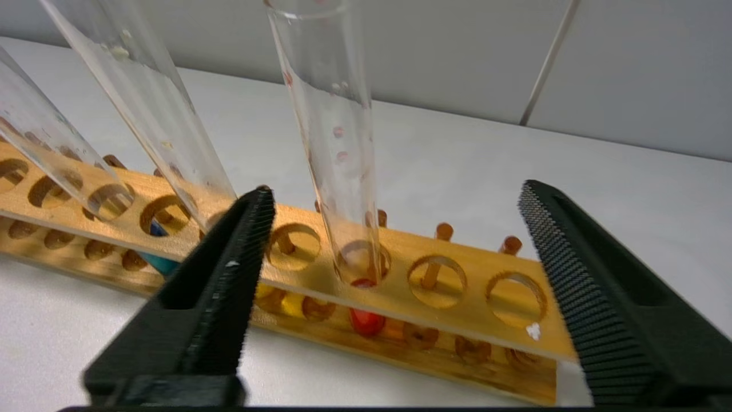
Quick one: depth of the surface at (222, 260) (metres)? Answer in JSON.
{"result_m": 0.094}

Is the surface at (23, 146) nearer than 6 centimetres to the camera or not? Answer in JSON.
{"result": false}

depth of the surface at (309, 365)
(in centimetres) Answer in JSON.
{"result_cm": 20.9}

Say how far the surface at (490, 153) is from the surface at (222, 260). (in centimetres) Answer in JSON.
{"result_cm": 25.6}

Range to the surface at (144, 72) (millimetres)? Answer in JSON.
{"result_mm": 87}

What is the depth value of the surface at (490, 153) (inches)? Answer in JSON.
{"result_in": 11.9}

